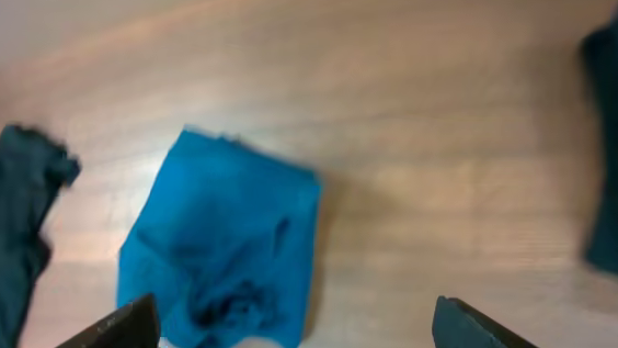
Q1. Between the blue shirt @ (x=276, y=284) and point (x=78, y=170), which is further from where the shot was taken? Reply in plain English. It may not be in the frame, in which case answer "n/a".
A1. That's point (x=78, y=170).

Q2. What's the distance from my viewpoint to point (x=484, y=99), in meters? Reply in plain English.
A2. Approximately 0.345 m.

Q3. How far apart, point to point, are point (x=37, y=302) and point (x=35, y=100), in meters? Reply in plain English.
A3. My estimate is 0.358 m.

